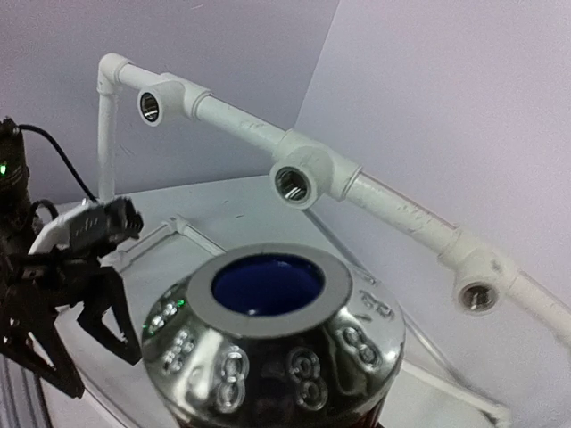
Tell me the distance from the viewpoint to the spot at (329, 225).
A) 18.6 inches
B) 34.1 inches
B
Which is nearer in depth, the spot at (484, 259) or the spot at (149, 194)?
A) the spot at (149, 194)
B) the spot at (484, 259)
B
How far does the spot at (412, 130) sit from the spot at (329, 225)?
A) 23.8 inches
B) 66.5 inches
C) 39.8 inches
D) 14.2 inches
D
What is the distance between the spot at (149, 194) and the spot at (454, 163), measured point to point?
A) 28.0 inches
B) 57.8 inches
A
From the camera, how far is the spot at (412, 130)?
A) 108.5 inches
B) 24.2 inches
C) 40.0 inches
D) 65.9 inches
B
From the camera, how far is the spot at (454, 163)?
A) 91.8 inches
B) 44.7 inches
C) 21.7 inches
C
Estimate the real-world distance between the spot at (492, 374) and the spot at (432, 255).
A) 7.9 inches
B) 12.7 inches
B
